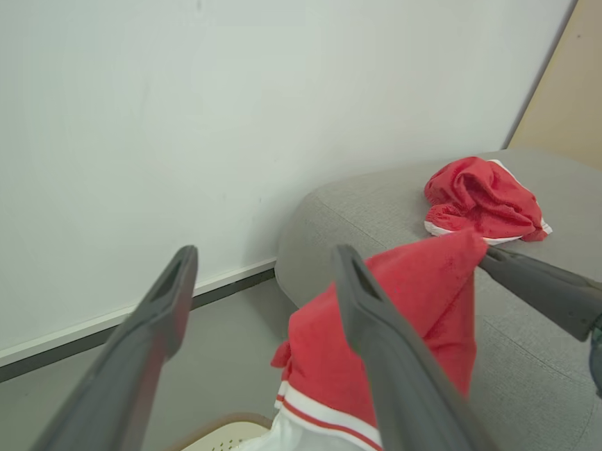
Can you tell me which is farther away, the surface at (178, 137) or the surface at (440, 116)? The surface at (440, 116).
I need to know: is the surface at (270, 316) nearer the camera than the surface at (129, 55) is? No.
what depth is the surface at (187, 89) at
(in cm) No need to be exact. 53cm.
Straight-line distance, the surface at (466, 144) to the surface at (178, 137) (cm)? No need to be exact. 112cm.
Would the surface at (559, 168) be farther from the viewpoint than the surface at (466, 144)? No.
